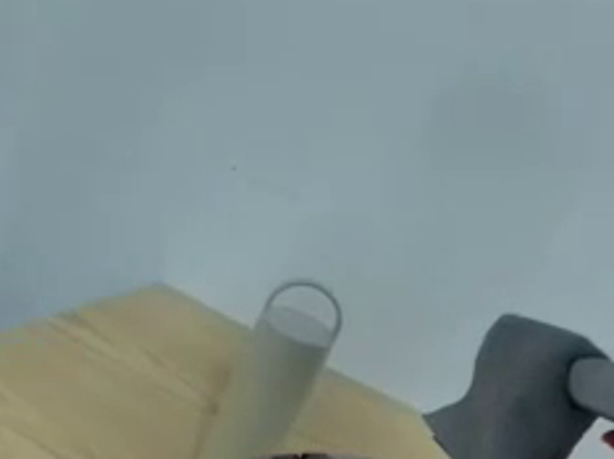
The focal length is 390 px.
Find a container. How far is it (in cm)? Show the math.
Pixel: (274, 368)
Edge pixels: (243, 366), (307, 396)
Apparent span = √((307 − 243)² + (396 − 366)²) = 71 px
Actual span ≈ 5.0 cm
Distance from the camera = focal length × actual span / apparent span = 390 × 5.0 / 71 = 27.5 cm
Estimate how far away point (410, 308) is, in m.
0.627
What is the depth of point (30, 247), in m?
0.795
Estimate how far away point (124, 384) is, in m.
0.405
